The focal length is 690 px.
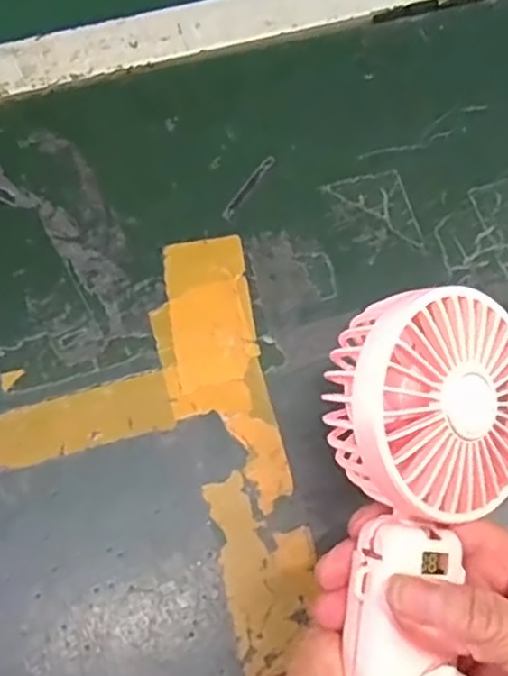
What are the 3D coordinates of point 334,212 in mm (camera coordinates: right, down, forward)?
(47, -74, 401)

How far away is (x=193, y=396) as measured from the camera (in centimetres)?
36.2

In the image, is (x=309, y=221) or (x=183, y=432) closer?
(x=183, y=432)

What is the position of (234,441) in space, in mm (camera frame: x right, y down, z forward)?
(-10, 52, 354)

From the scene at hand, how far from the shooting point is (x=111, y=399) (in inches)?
14.18

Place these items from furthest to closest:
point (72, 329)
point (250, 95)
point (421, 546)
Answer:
point (250, 95)
point (72, 329)
point (421, 546)

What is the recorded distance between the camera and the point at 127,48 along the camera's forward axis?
16.85 inches

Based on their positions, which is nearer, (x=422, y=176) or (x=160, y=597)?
(x=160, y=597)

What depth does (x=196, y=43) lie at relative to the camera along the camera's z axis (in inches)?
16.93

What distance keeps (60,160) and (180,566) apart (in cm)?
24.1

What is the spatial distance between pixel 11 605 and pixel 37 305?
151 mm

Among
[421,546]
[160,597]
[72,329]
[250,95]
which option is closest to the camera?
[421,546]

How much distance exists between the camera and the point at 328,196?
1.325 feet

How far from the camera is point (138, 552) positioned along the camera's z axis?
336mm

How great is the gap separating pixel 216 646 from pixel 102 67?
1.099 feet

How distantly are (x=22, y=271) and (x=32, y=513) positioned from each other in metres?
0.132

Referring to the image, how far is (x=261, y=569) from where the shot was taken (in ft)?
1.094

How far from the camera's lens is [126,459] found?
35.1cm

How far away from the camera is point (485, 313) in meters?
0.272

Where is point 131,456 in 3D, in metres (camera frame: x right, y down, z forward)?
(-0.062, 0.059, 0.351)

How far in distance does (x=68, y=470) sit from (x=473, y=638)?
0.203 metres

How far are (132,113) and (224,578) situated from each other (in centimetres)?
27.3

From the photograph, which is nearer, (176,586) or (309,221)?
(176,586)
